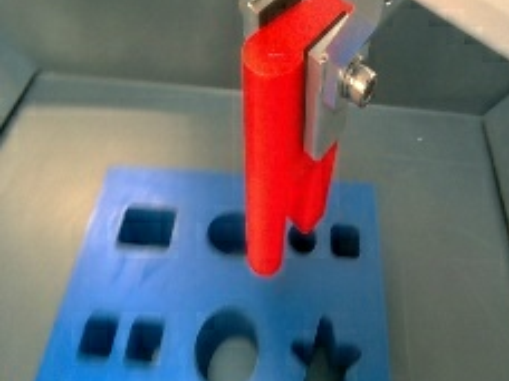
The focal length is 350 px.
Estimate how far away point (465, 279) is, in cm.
30.8
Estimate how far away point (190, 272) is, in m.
0.26
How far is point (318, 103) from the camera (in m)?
0.12
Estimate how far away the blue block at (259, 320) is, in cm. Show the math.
Actual size ≈ 22.8 cm
Endpoints: (56, 320), (385, 320)
Size in pixels = 385 − 56 = 329 px
Distance from the camera = focal length × actual size ÷ size in pixels = 350 × 22.8 ÷ 329 = 24.3 cm
